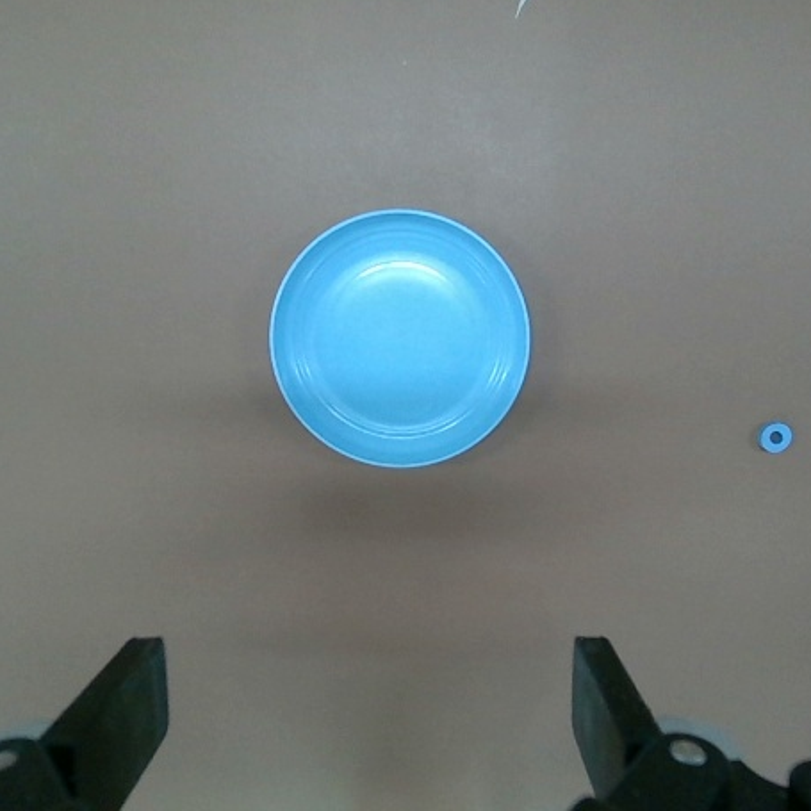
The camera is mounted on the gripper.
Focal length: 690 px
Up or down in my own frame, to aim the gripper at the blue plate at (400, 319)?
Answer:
It's up.
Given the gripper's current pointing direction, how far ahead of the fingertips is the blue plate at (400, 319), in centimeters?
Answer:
The blue plate at (400, 319) is 38.2cm ahead.
